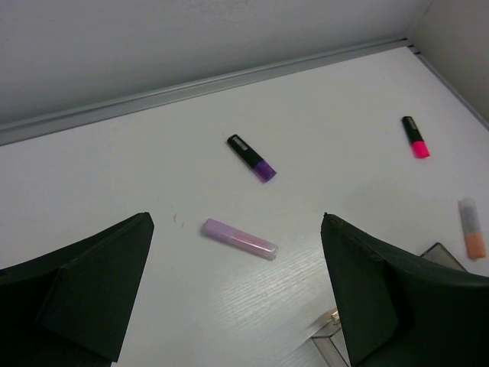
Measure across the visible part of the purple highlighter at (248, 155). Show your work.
Real span ≈ 10.5 cm
Opposite edges: (230, 137), (271, 178)
Span in pixels = √((271 − 230)² + (178 − 137)²) = 58 px
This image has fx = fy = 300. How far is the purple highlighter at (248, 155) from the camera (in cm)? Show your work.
Depth = focal length × real span ÷ span in pixels = 300 × 10.5 ÷ 58 = 54.3 cm
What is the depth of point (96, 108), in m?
0.547
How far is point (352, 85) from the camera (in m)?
0.691
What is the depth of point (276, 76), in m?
0.664
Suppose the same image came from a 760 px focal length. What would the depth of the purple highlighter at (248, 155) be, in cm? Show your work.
Depth = focal length × real span ÷ span in pixels = 760 × 10.5 ÷ 58 = 137.6 cm
